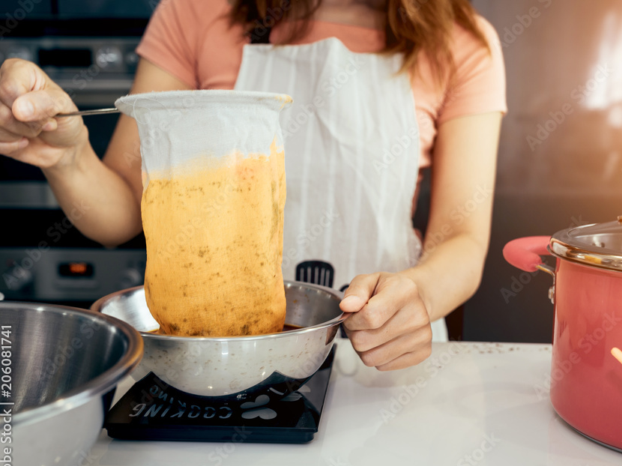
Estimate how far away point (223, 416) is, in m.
0.476
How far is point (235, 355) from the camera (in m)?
0.449
